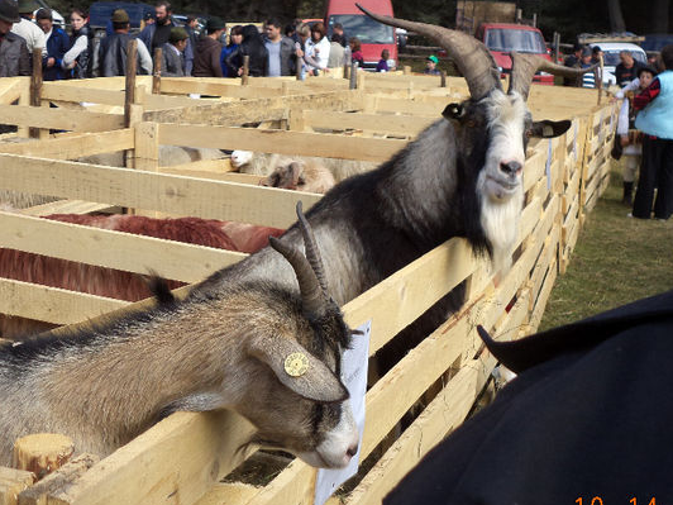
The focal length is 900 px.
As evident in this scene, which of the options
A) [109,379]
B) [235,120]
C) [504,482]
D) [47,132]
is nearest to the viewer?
[504,482]

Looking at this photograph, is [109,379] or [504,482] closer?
[504,482]

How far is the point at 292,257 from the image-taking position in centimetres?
243

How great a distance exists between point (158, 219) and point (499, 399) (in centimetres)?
495

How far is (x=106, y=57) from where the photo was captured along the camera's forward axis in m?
12.4

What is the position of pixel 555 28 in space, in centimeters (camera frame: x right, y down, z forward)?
(1023, -1044, 4199)

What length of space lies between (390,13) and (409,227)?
2988 centimetres

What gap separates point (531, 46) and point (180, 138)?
70.0 ft

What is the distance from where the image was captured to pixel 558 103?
14341 millimetres

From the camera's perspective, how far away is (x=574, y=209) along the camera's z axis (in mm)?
10812

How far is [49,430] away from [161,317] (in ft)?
1.55

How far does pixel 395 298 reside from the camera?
305cm

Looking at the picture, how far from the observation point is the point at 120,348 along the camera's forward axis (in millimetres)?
2697

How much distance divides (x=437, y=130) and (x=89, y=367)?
8.80 ft

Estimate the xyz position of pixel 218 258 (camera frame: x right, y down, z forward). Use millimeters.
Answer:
(-588, 31, 4468)

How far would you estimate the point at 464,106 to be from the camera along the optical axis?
185 inches

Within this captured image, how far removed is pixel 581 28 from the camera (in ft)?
137

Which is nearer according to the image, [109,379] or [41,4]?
[109,379]

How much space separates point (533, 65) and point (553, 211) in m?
2.97

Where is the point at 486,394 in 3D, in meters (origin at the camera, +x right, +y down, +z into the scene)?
(0.87, 0.82, 5.25)

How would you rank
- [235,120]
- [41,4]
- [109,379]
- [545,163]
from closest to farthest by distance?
[109,379]
[545,163]
[235,120]
[41,4]

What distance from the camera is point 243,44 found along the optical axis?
616 inches

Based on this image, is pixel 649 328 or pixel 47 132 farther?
pixel 47 132
